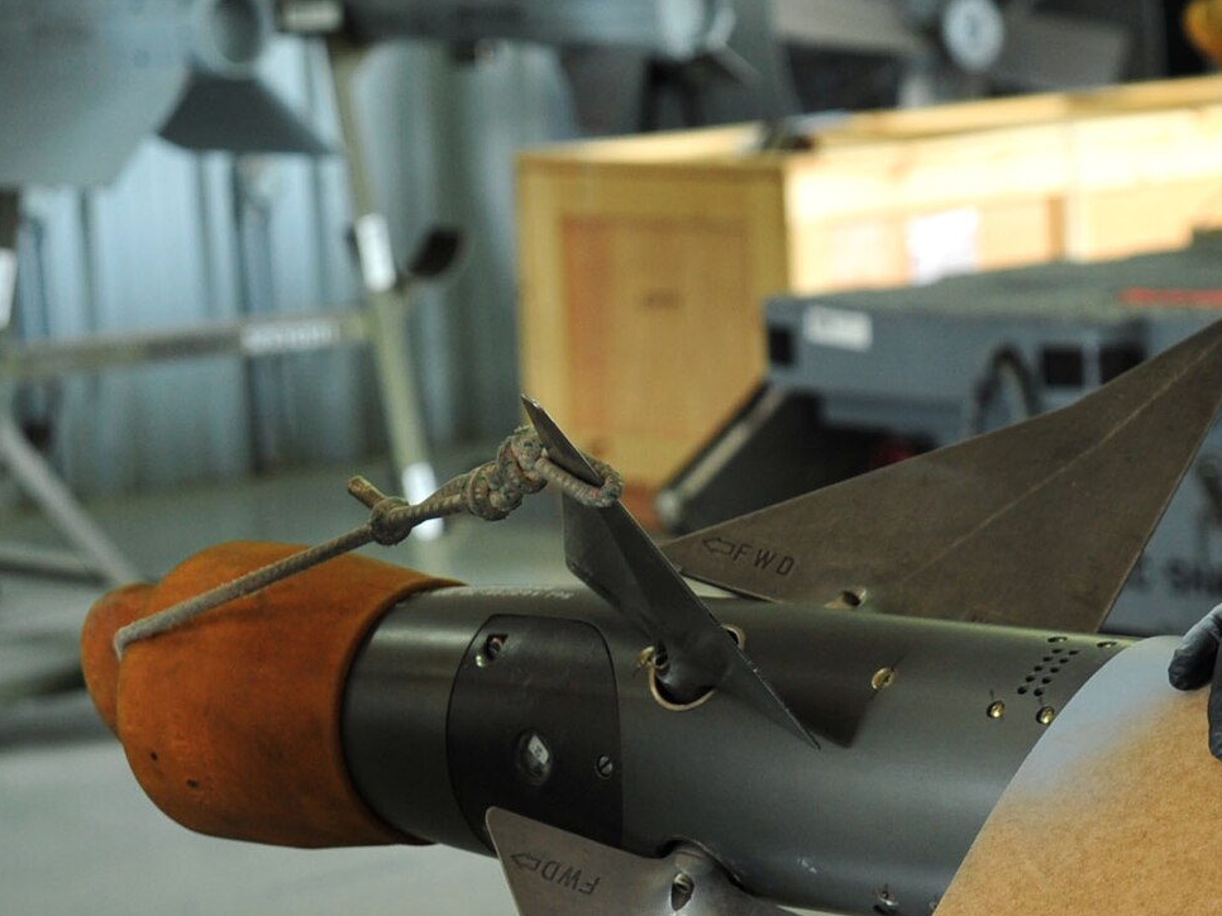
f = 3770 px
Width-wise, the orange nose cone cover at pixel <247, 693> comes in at 14cm.
